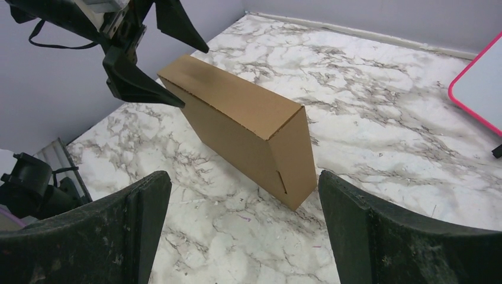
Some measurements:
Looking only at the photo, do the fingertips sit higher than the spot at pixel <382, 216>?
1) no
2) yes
2
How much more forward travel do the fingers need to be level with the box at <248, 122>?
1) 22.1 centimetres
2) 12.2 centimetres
2
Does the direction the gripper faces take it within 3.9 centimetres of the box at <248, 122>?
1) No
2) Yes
1
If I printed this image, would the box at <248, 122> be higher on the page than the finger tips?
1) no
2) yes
2
